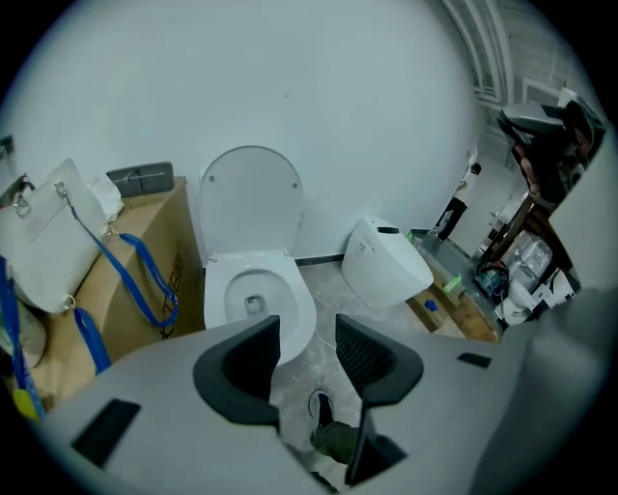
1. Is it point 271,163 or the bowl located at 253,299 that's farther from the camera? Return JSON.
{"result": "bowl located at 253,299"}
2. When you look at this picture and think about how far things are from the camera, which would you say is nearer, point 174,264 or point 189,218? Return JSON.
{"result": "point 174,264"}
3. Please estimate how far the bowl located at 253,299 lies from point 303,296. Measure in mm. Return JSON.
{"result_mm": 304}
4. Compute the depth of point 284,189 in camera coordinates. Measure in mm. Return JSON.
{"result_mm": 506}
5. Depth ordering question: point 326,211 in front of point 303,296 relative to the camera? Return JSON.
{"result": false}
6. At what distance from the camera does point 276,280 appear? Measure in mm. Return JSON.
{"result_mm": 623}
